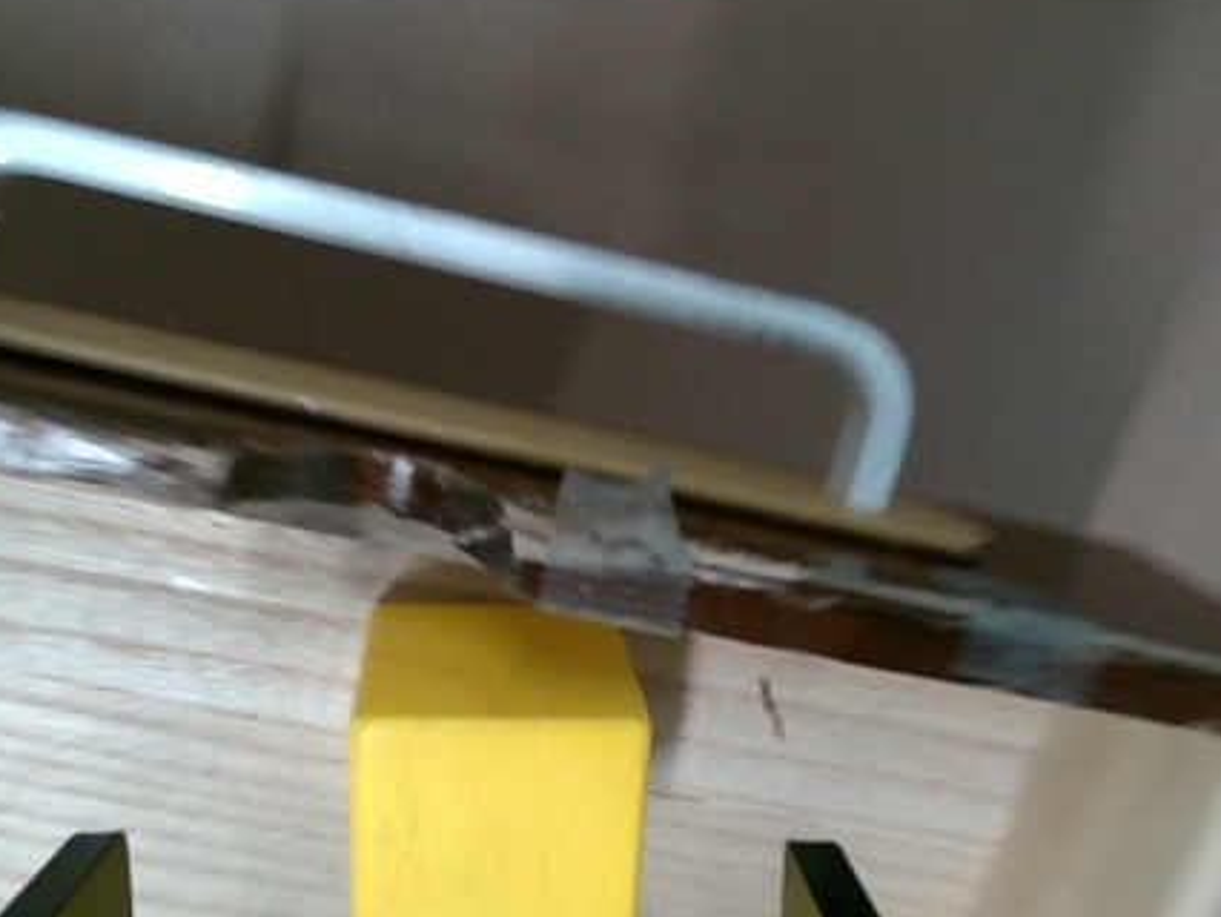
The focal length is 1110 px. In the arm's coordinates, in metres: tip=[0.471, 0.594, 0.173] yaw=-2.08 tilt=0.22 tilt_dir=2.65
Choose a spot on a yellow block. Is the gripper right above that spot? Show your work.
Yellow block: pixel (497, 798)
Spot straight below the gripper: (472, 793)
Gap right in the picture: about 0.004 m
Gap up in the picture: about -0.001 m
Picture right, in the arm's axes = (cos(yaw), sin(yaw)) = (cos(-2.08), sin(-2.08)) = (-0.487, -0.873)
Picture up, in the arm's axes = (-sin(yaw), cos(yaw)) = (0.873, -0.487)
Move = gap right * picture right + gap up * picture up = 0.004 * (-0.487, -0.873) + (-0.001) * (0.873, -0.487) = (-0.003, -0.003) m
Target = tip + move = (0.471, 0.594) + (-0.003, -0.003) = (0.468, 0.591) m
Length of the move = sqrt((-0.003)^2 + (-0.003)^2) = 0.004 m
Lined up (within 0.02 m)? 0.004 < 0.02, so yes
